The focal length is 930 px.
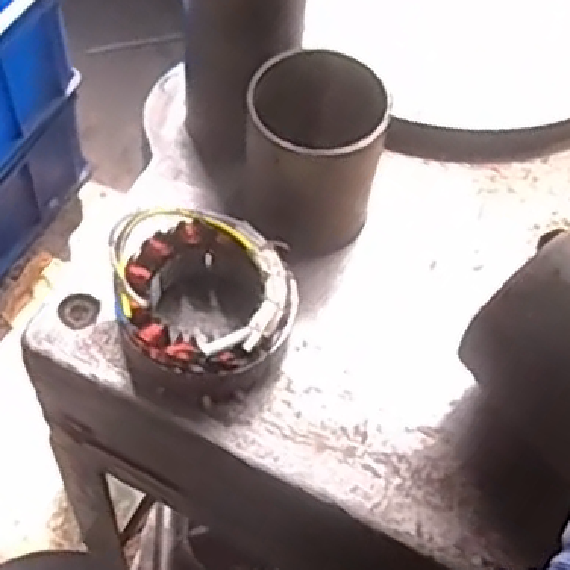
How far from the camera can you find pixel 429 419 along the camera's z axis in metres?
0.470

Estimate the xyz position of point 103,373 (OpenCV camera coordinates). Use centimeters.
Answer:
(-9.2, 4.5, 47.0)

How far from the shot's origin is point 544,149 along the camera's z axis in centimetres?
56.3

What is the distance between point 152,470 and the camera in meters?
0.546

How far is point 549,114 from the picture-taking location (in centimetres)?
55.2

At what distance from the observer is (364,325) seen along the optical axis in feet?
1.631

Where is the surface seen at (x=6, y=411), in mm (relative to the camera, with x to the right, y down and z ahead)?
(-281, 128, 922)

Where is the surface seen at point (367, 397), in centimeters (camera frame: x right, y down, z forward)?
(4.1, 5.6, 46.8)

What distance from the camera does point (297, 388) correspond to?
47.0 cm

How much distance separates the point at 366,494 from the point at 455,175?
0.663 ft

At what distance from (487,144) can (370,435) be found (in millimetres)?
199

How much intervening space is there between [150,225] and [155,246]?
0.047ft

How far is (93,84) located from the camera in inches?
46.19

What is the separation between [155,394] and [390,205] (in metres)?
0.173

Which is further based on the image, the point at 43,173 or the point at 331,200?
the point at 43,173

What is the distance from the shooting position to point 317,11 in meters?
0.580

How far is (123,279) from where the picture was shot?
1.469 ft

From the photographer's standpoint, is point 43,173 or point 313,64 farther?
point 43,173

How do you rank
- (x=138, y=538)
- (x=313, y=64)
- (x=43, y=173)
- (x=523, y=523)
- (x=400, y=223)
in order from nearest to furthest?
(x=523, y=523)
(x=313, y=64)
(x=400, y=223)
(x=138, y=538)
(x=43, y=173)

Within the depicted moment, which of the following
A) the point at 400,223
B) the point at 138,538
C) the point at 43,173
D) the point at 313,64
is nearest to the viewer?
the point at 313,64

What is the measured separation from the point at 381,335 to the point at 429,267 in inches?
1.96

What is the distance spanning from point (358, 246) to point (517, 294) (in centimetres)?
13.9

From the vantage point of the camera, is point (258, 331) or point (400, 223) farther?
point (400, 223)
